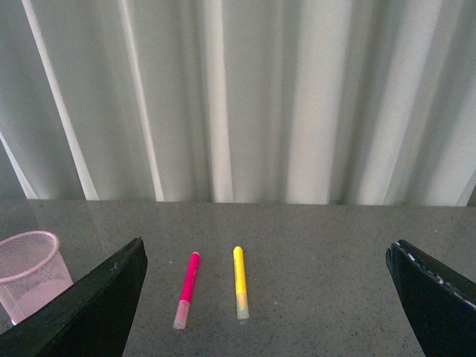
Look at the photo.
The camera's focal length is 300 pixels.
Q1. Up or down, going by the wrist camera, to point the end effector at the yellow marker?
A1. down

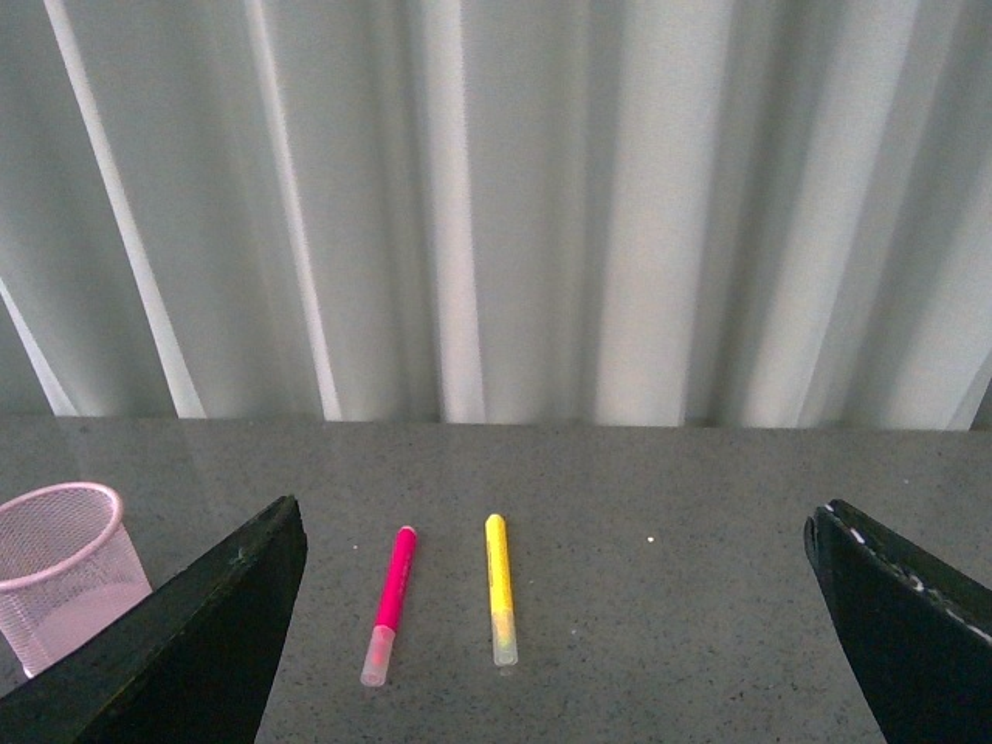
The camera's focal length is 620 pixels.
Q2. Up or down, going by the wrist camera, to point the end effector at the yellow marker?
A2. down

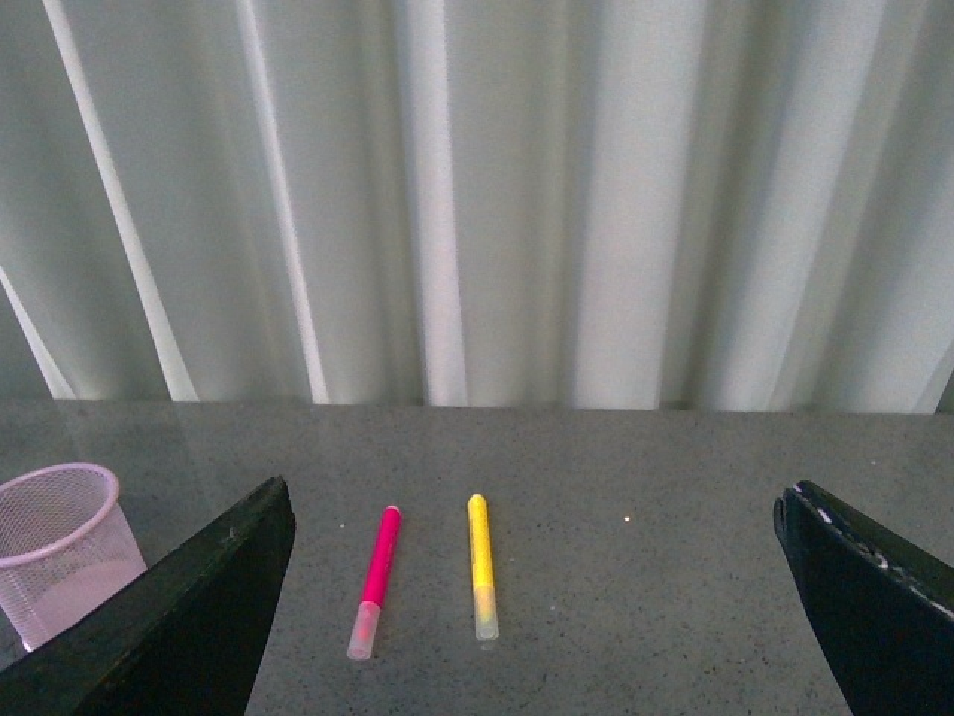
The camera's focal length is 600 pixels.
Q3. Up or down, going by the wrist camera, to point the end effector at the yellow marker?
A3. down

